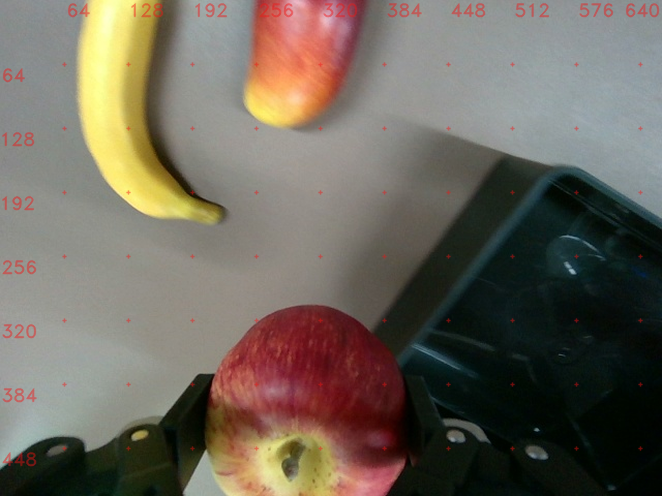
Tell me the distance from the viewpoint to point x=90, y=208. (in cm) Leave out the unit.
35.2

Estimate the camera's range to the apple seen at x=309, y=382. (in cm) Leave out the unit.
12.3

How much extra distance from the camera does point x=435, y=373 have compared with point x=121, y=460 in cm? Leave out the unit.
27.4

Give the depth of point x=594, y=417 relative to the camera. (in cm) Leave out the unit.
37.1

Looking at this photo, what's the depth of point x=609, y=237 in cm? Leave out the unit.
30.5

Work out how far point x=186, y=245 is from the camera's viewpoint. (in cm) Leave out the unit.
35.5

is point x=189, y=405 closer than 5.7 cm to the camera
no

